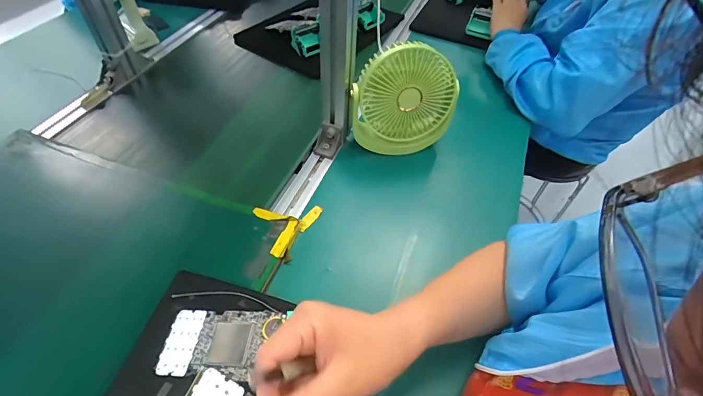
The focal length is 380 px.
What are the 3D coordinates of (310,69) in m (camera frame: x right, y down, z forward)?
(-0.085, -0.267, 0.783)

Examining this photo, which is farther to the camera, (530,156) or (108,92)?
(530,156)

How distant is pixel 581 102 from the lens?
691mm

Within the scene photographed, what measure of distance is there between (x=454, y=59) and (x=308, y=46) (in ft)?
1.091

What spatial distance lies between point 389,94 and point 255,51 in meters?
0.417

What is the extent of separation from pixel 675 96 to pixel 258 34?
916 millimetres

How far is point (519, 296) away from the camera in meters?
0.344

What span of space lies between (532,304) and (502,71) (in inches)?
23.42

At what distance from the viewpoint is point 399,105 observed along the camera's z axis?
572 mm

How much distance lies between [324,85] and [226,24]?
1.862ft

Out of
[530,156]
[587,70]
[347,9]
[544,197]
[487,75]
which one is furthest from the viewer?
[544,197]

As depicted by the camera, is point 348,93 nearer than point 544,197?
Yes

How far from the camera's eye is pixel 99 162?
58.2cm

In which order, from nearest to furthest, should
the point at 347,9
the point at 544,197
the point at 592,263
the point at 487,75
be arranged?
1. the point at 592,263
2. the point at 347,9
3. the point at 487,75
4. the point at 544,197

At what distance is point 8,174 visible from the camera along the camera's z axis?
59.1 centimetres

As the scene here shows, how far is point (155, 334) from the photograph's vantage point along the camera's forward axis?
0.397m

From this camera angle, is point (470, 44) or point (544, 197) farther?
point (544, 197)

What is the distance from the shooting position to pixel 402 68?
545 millimetres

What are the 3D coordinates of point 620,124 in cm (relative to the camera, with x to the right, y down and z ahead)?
(61.0, -16.8, 85.3)

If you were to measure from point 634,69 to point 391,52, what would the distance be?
0.431 m

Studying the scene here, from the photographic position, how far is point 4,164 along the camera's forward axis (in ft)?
1.958

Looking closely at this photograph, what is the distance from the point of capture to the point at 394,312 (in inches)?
12.15

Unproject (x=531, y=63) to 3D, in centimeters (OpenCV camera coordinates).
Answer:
(34.8, -25.9, 72.7)
